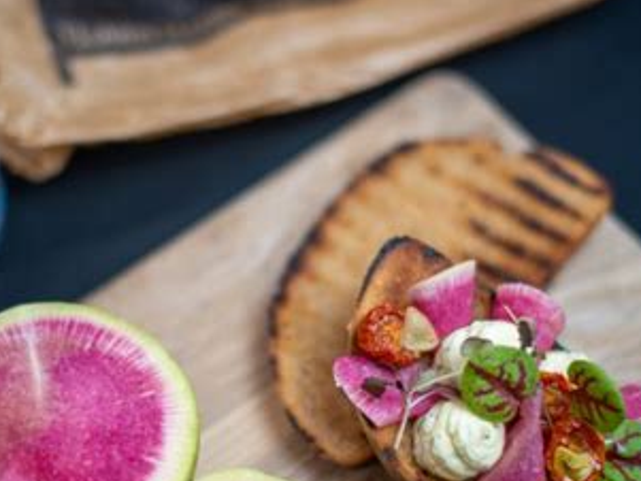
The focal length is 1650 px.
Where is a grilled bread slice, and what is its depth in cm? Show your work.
Position in the image: (441, 216)
Opposite edges: (275, 365), (556, 152)
Span in the image = sqrt((556 - 275)^2 + (365 - 152)^2) = 353 px
True span: about 12.5 cm
Distance = focal length * true span / span in the image = 1650 * 12.5 / 353 = 58.4 cm
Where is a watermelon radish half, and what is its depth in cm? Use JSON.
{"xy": [45, 448], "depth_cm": 47.6}
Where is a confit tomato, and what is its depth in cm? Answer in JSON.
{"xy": [573, 454], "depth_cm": 49.3}
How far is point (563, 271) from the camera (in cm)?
58.8
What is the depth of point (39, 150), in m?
0.604
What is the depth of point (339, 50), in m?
0.645
